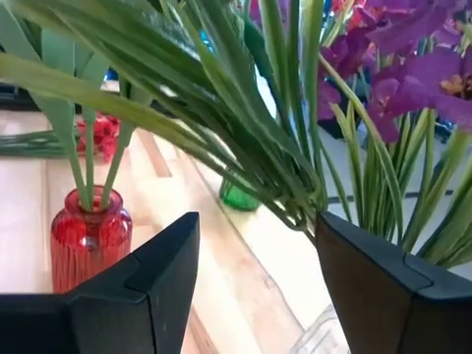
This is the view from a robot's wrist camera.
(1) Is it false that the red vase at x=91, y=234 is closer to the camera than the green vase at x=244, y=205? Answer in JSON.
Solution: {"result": "no"}
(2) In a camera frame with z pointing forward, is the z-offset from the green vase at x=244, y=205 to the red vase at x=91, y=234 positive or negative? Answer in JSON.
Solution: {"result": "negative"}
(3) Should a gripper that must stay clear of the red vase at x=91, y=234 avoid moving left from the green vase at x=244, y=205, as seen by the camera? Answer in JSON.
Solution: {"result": "yes"}
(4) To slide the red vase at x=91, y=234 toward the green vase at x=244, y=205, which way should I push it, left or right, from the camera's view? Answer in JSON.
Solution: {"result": "right"}
